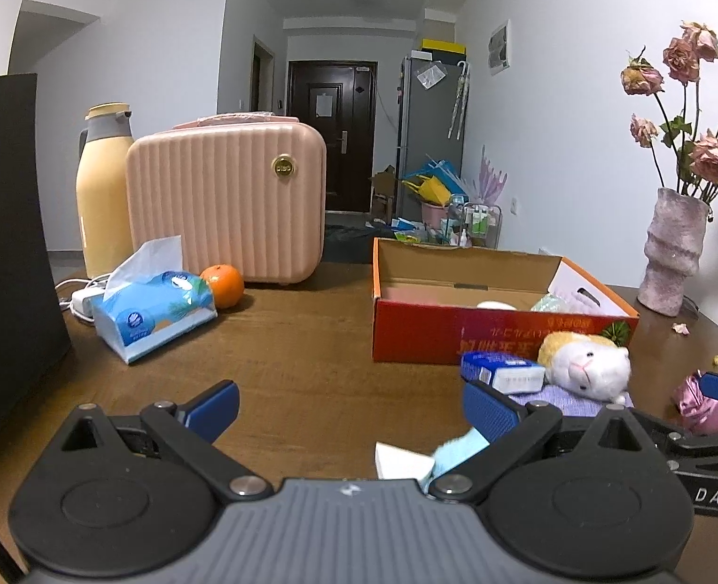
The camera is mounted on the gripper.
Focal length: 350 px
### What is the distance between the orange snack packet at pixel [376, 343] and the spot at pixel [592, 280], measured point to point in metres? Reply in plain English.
I don't see any orange snack packet in this image.

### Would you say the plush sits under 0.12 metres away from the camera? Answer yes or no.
No.

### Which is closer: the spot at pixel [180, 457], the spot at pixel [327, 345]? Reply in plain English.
Between the spot at pixel [180, 457] and the spot at pixel [327, 345], the one more in the foreground is the spot at pixel [180, 457].

